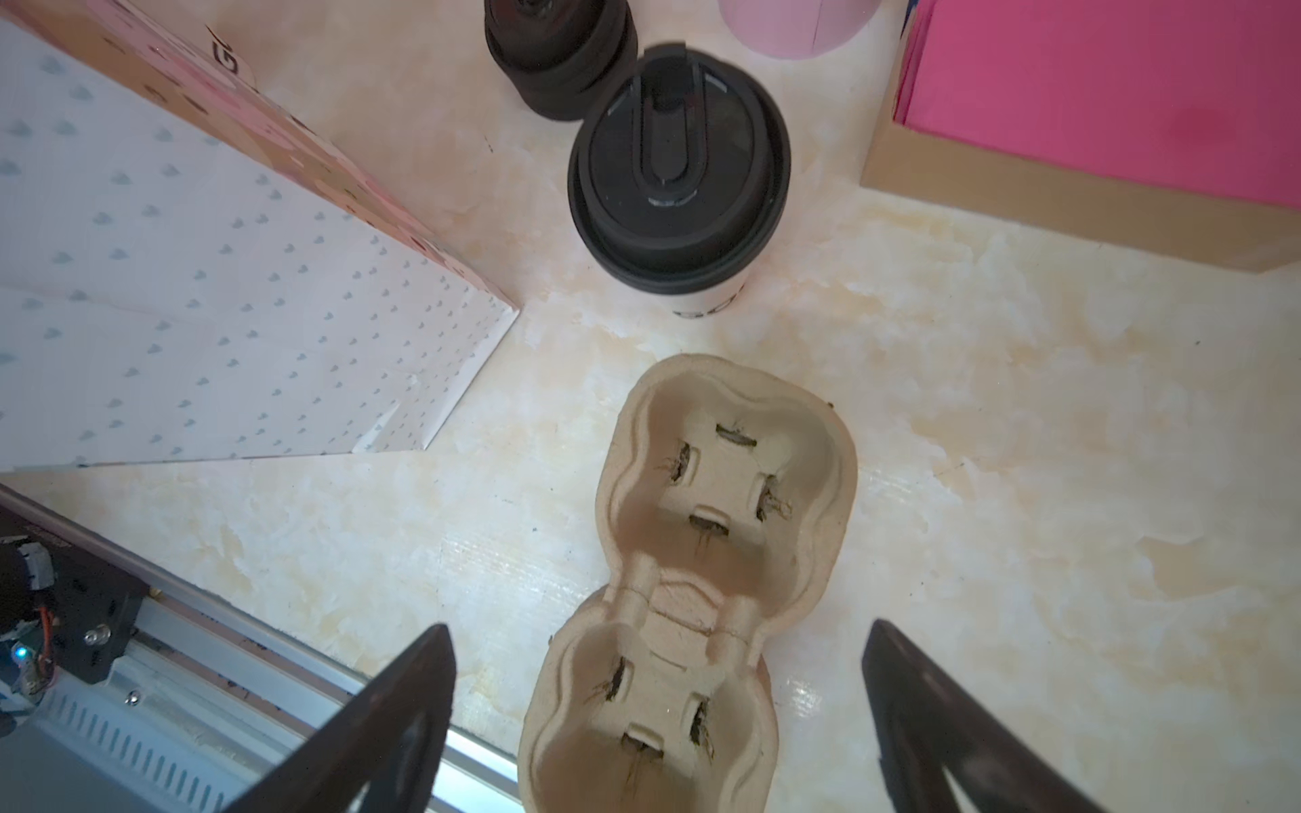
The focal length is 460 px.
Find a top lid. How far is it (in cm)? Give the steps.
Pixel: (539, 32)
Opposite edges: (492, 35), (589, 35)
Size in pixels = 589 - 492 = 97 px
True size ≈ 5.8 cm
Depth = focal length × true size / size in pixels = 460 × 5.8 / 97 = 27.5 cm
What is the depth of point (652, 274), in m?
0.181
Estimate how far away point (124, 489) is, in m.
0.347
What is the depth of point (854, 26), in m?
0.280
